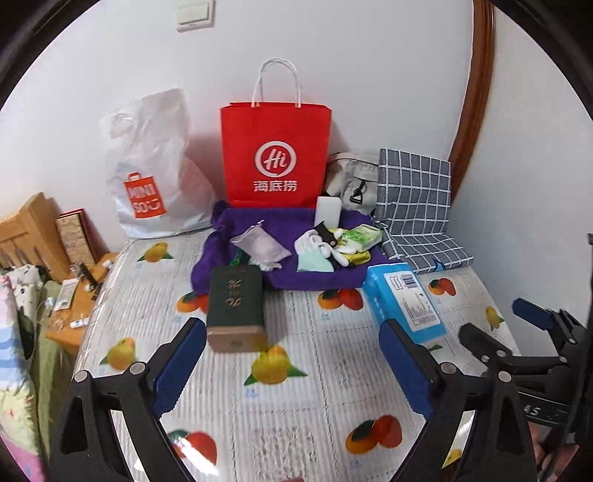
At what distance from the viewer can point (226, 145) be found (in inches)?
16.77

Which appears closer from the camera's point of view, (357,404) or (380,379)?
(357,404)

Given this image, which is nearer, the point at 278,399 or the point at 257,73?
the point at 278,399

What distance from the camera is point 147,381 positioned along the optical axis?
2.42 inches

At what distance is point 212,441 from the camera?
0.206m

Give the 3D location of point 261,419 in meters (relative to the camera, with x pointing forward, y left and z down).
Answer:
(0.239, 0.040, 0.210)

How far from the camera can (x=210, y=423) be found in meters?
0.225

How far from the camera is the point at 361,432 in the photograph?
228 millimetres

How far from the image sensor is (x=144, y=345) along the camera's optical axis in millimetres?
291

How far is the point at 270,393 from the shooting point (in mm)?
266

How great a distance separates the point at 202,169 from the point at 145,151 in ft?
0.766

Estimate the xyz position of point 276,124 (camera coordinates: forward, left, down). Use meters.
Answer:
(0.407, 0.033, -0.270)

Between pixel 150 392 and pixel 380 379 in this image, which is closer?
pixel 150 392

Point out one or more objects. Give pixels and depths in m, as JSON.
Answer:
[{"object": "pale lilac drawstring pouch", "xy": [261, 247], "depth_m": 0.439}, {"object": "mint-green cloth", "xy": [314, 264], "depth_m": 0.424}, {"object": "red paper bag", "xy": [276, 156], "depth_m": 0.454}, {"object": "white plastic shopping bag", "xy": [148, 174], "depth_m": 0.344}, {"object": "fruit-print tablecloth", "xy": [296, 389], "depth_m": 0.274}, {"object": "green tissue packet", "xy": [361, 237], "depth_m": 0.429}]

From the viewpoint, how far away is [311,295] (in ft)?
1.300

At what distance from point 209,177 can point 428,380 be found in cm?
62.5

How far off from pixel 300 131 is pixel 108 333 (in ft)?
1.773

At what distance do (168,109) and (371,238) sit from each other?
45.3 centimetres
